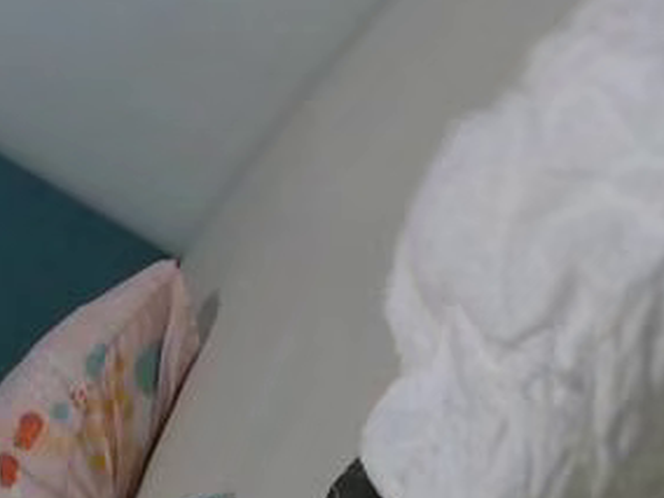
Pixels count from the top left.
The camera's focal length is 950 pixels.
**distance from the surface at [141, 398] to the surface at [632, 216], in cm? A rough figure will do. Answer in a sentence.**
A string stretched from the surface at [141, 398] to the surface at [632, 216] would measure 83 centimeters.

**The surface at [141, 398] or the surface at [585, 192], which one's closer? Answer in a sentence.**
In the comparison between the surface at [585, 192] and the surface at [141, 398], the closer to the camera is the surface at [585, 192].

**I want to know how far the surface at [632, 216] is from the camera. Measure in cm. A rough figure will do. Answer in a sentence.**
The surface at [632, 216] appears at a camera distance of 7 centimeters.

